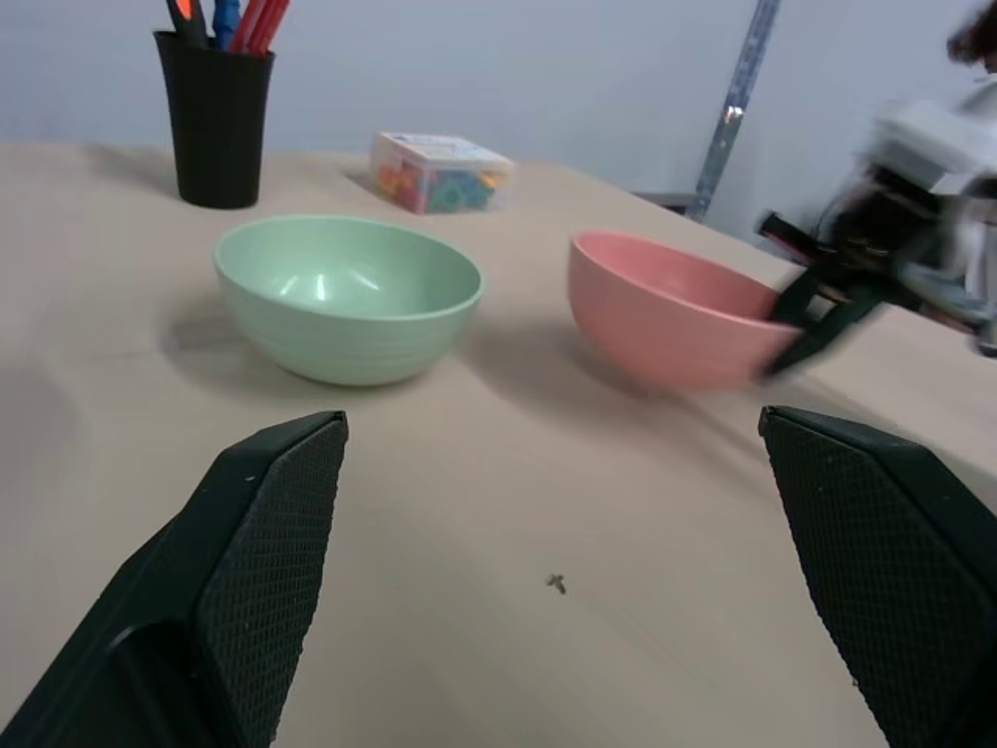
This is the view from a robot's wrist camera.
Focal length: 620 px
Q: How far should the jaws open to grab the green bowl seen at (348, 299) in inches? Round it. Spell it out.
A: four inches
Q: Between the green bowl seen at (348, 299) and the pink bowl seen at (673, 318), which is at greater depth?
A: the green bowl
